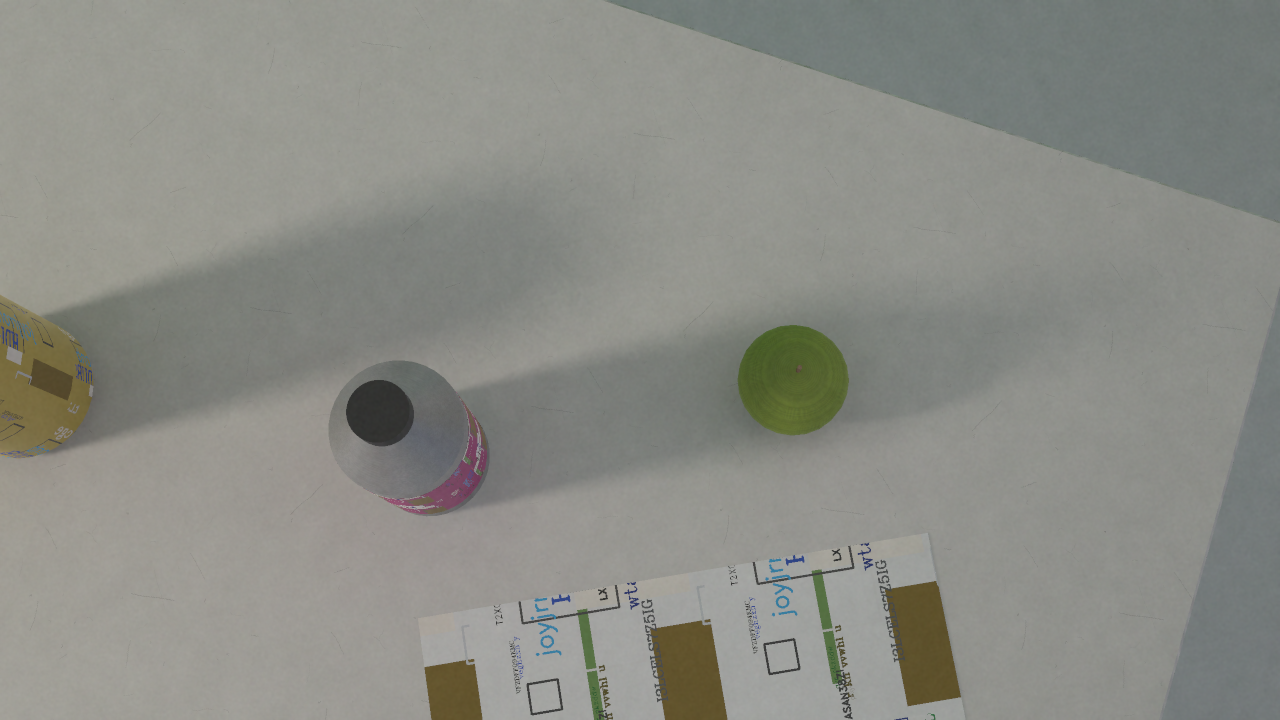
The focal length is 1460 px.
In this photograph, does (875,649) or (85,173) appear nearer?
(875,649)

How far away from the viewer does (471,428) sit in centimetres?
76.7

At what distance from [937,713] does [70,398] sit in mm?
521

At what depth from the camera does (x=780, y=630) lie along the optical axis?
83.3cm

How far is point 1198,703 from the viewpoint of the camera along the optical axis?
56.18 inches

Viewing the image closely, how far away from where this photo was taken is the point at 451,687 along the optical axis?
82.8 centimetres

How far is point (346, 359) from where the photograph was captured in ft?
2.840

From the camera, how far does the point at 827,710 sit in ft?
2.704

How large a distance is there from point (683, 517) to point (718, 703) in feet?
0.350

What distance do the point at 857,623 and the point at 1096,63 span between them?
93.3 cm

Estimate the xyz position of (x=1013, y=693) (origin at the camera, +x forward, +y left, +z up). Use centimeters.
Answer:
(82.6, -21.1, -18.8)

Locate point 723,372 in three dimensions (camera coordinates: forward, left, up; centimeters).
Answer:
(86.2, -4.9, -0.7)

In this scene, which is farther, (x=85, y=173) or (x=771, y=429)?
(x=85, y=173)

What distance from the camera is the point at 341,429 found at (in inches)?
28.46

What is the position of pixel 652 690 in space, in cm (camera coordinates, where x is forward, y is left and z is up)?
(82.7, -0.7, -18.7)

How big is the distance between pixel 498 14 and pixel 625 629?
15.11 inches

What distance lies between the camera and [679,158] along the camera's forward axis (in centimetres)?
88.8

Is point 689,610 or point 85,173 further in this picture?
point 85,173

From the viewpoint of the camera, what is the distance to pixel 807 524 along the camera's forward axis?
2.772 ft

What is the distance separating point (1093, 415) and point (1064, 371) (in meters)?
0.030

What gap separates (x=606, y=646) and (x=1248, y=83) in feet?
3.543
